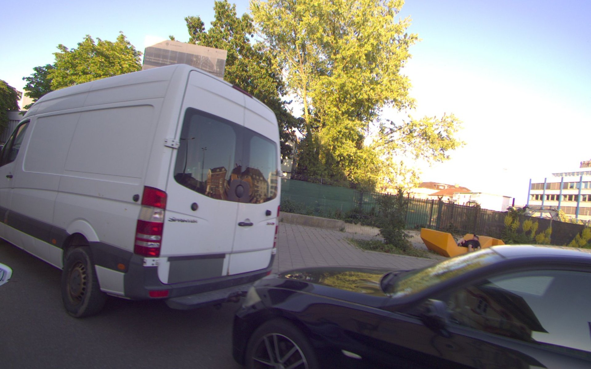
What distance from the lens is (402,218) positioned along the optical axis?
1184cm

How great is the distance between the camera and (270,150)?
410 cm

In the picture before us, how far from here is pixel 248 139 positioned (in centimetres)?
334

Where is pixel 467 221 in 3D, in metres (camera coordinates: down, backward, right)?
(1.72, -18.57, 10.44)

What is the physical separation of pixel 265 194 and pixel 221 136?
4.05 feet

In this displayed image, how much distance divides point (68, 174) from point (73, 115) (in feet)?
2.54

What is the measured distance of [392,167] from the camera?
31085 millimetres

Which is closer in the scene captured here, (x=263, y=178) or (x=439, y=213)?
(x=263, y=178)

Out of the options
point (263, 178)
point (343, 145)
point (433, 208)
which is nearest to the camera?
point (263, 178)

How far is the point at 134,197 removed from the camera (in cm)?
267

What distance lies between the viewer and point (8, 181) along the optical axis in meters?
4.55

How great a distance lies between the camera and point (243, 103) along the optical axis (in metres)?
3.38

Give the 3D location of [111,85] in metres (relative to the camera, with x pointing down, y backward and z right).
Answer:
(-1.18, -3.46, -2.11)

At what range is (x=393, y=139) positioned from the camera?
30796mm

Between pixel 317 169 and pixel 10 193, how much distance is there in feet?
83.2

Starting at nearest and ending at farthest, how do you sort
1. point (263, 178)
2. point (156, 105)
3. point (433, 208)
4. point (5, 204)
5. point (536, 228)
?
point (156, 105) → point (263, 178) → point (5, 204) → point (433, 208) → point (536, 228)

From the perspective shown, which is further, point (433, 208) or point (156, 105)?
point (433, 208)

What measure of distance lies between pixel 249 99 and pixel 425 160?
30696mm

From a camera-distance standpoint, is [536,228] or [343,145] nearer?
[536,228]

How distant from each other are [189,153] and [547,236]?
22.8 m

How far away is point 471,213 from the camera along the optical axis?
18.3m

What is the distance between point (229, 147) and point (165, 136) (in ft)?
6.23

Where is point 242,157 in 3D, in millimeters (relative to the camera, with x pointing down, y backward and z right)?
(-373, -3302, -597)
